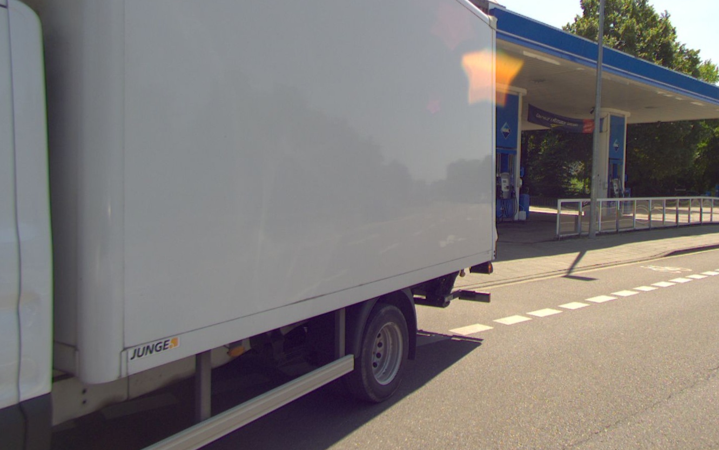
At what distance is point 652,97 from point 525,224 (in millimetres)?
7228

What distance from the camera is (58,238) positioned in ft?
6.95

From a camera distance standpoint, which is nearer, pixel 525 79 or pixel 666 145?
pixel 525 79

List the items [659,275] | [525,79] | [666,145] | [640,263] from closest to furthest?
[659,275] → [640,263] → [525,79] → [666,145]

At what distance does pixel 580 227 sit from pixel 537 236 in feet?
11.8

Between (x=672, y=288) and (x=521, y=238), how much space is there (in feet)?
20.6

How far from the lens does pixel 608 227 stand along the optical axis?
58.7ft

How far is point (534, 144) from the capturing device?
49142 millimetres

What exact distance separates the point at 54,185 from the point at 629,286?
27.7ft

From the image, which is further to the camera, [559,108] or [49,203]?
[559,108]

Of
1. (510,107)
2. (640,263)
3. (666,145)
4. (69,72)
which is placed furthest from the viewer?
(666,145)

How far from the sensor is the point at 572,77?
1644cm

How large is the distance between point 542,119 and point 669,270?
1033 cm

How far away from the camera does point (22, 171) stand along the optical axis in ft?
6.67

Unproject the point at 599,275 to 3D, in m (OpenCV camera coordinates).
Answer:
(4.43, 0.90, 9.54)

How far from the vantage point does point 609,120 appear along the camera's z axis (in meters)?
22.0

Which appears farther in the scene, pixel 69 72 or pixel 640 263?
pixel 640 263

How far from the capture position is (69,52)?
7.40 ft

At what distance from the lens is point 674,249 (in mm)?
12806

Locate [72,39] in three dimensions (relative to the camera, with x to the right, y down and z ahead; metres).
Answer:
(-1.15, -0.72, 2.24)

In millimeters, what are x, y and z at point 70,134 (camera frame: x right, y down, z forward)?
(-1160, -356, 2273)

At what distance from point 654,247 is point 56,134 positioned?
14.0 metres

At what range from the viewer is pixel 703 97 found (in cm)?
1915
